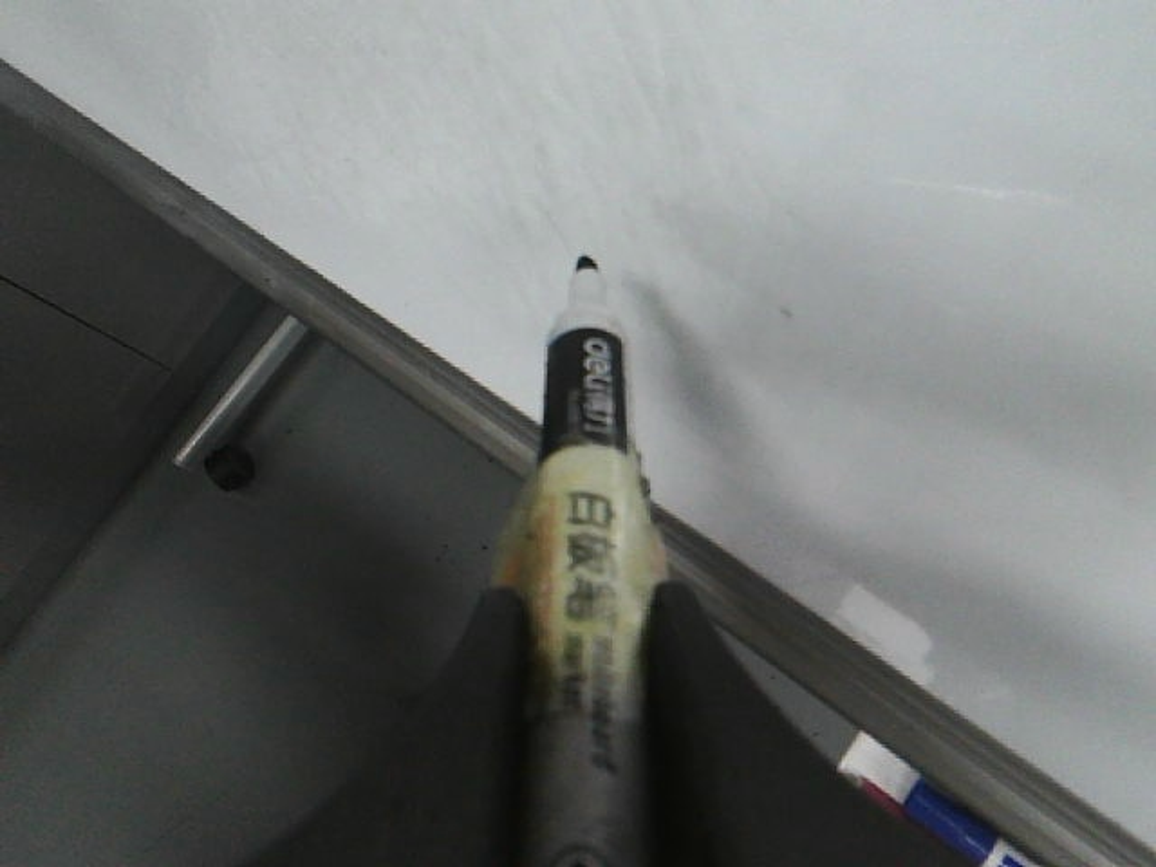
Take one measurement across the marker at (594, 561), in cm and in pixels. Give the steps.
Physical size ~ 2.3 cm
Edges: (497, 561), (663, 561)
Size in the image = 663 - 497 = 166 px
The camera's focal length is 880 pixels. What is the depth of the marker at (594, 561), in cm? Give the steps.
Depth = focal length * physical size / size in the image = 880 * 2.3 / 166 = 12.2 cm
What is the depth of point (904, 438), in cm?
18.1
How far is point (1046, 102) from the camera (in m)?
0.14
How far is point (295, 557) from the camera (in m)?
1.28
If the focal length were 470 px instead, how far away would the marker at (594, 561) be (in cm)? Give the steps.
Depth = focal length * physical size / size in the image = 470 * 2.3 / 166 = 6.5 cm
